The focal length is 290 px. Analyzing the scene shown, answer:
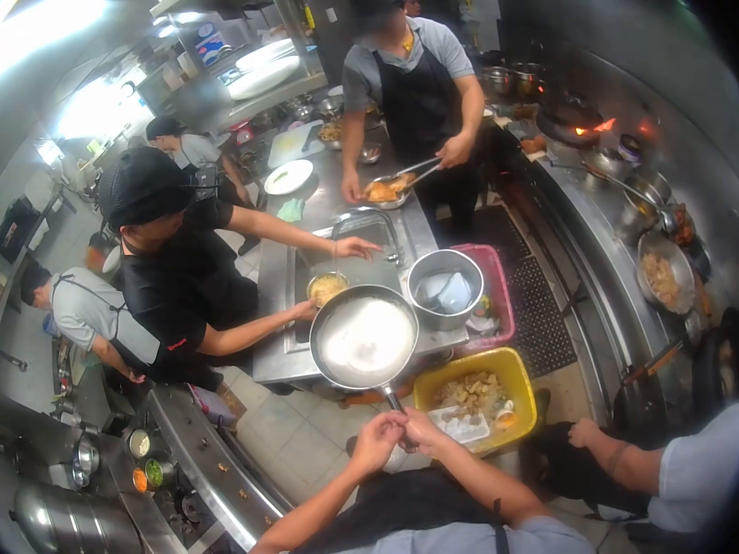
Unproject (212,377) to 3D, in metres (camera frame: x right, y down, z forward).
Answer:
(-1.086, 0.712, 1.676)

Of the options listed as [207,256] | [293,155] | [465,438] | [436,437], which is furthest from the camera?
[293,155]

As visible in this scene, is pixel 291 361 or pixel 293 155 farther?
pixel 293 155

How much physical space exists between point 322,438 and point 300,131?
1836mm

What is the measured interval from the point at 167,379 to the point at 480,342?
5.256ft

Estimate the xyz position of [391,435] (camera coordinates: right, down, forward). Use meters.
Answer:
(0.046, 0.304, 0.484)

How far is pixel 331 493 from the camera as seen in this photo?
1.253 ft

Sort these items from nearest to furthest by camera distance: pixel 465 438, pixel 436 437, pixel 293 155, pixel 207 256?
pixel 436 437
pixel 207 256
pixel 465 438
pixel 293 155

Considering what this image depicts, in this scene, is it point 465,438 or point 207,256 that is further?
point 465,438

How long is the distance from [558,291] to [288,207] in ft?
5.466

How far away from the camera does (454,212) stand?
176.3cm

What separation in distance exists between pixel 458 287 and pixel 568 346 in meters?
1.187

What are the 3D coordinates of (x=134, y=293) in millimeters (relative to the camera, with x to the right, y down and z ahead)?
(-540, 41, 489)

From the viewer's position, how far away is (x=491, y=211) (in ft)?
6.594

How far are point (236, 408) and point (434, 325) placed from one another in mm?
1581

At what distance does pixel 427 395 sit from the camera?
100.5 centimetres

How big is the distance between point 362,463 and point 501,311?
89.4cm

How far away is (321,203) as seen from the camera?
3.965 feet

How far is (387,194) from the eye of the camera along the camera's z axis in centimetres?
99.6

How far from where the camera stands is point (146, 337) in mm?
1067

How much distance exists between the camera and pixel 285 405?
5.077ft

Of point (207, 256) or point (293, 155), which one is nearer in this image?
point (207, 256)

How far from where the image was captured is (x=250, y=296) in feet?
2.911
